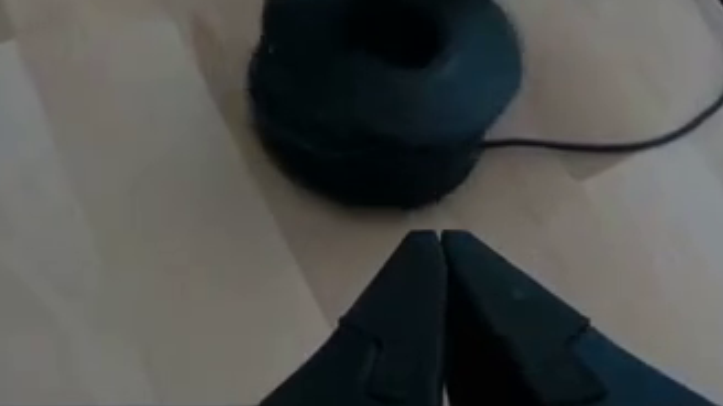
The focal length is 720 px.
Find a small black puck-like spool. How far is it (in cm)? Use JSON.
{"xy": [382, 78], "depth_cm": 17.9}
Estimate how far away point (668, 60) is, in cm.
24.3
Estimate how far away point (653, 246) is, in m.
0.206
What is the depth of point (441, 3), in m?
0.190
